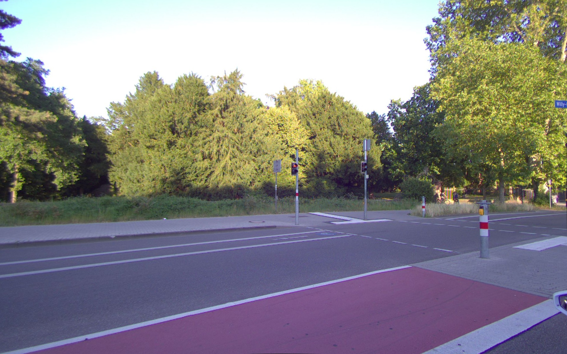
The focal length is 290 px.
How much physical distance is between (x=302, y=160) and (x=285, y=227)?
28645mm

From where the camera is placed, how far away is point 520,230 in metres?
10.9

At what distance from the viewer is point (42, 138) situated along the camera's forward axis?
107ft

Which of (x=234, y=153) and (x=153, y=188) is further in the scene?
(x=234, y=153)

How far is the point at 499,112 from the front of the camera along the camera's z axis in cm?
2295

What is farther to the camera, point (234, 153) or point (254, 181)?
point (234, 153)

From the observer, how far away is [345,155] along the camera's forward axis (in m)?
37.2

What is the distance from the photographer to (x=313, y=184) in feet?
124

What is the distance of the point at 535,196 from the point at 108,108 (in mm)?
55023

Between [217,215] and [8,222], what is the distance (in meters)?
8.66

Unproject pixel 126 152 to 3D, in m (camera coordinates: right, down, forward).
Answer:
(-21.08, -3.45, 38.47)

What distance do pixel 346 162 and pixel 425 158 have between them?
17048 mm

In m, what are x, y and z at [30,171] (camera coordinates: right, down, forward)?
(-36.74, -1.07, 41.91)

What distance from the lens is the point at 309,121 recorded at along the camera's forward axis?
40500 millimetres

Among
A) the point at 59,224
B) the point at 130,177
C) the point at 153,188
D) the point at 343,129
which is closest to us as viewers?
the point at 59,224

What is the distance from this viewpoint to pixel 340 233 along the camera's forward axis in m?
10.3

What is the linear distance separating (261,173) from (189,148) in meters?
9.14

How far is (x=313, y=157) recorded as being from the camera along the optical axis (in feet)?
126

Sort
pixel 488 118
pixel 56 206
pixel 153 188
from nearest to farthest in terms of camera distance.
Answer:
pixel 56 206
pixel 488 118
pixel 153 188

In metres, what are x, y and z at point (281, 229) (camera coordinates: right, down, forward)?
(-0.15, 1.93, 11.62)

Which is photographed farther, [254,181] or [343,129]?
[343,129]

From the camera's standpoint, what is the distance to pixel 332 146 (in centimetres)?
3825

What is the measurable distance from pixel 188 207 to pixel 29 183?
1655 inches
